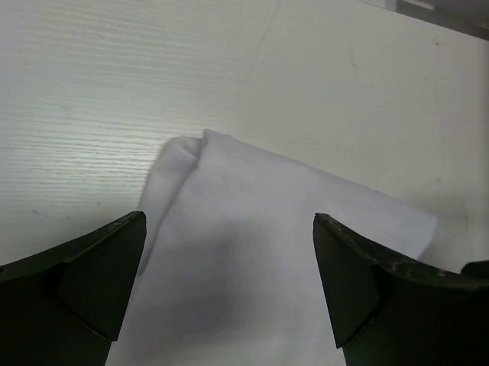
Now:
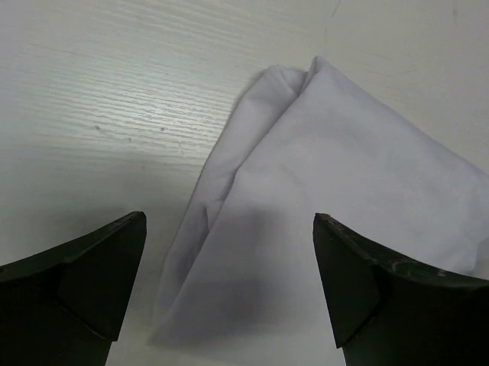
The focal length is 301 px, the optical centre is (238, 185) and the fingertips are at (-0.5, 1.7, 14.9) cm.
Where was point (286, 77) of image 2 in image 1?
[187, 144]
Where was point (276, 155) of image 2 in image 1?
[192, 208]
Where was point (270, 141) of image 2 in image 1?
[184, 197]
